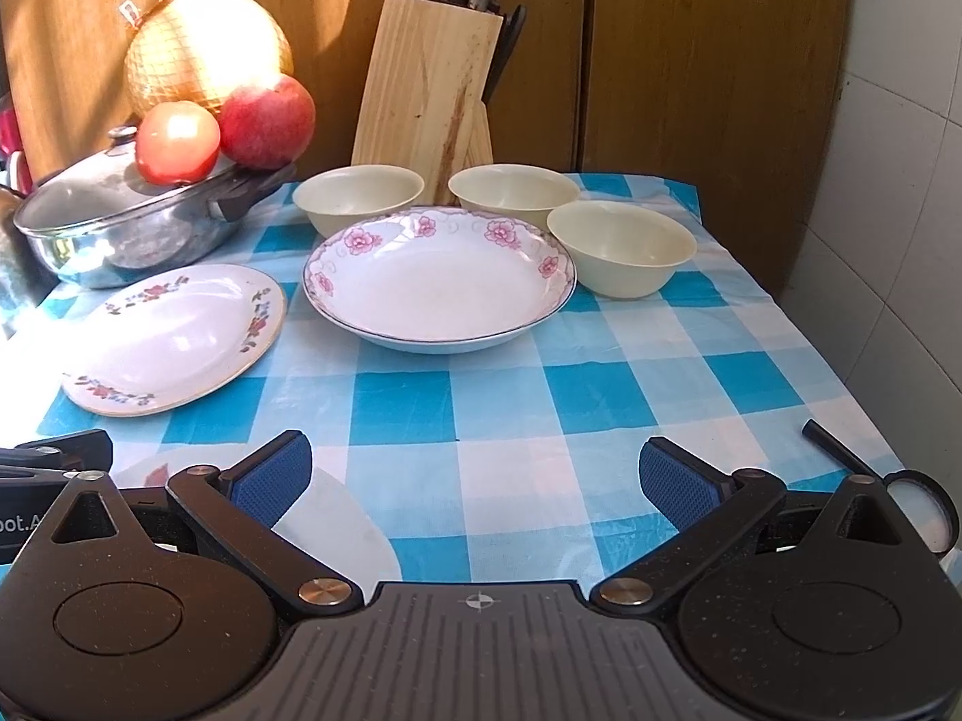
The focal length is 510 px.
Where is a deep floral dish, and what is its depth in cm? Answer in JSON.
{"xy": [440, 286], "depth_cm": 36.3}
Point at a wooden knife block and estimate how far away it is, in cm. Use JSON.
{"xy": [433, 95], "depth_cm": 43.9}
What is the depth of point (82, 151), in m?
0.493
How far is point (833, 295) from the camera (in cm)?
58.8
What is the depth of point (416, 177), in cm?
44.8
